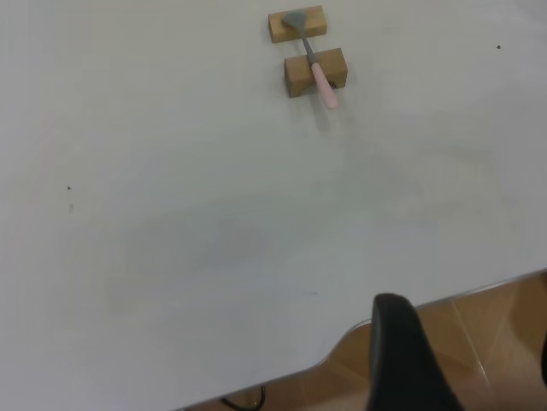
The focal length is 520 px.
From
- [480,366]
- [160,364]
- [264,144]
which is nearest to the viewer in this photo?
[160,364]

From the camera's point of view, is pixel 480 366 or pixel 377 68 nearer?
pixel 377 68

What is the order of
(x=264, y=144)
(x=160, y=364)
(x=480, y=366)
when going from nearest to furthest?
(x=160, y=364), (x=264, y=144), (x=480, y=366)

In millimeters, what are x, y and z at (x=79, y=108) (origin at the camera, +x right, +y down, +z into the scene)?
(-205, -106, 541)

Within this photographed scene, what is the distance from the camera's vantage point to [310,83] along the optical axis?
1.727 feet

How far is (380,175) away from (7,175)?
358 mm

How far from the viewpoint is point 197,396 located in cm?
41.9

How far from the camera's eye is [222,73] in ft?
1.82

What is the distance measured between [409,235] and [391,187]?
0.05 m

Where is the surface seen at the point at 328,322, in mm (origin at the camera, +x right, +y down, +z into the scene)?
(42, 93, 441)

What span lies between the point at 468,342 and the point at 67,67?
1065mm

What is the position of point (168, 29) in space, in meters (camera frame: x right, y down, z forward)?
(-0.122, -0.201, 0.583)

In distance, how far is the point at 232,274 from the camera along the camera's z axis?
46.1cm

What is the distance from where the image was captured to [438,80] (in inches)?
21.41

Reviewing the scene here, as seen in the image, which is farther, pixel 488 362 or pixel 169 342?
pixel 488 362

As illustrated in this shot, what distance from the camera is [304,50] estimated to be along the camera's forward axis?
0.57 metres

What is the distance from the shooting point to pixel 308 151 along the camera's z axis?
1.680 feet

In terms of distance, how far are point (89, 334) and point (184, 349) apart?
8.1cm

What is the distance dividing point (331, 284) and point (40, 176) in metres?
0.29

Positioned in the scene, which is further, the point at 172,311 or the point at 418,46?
the point at 418,46

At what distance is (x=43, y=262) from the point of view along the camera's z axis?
1.540 ft

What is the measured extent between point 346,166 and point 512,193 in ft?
0.50

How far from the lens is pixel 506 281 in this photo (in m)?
0.45
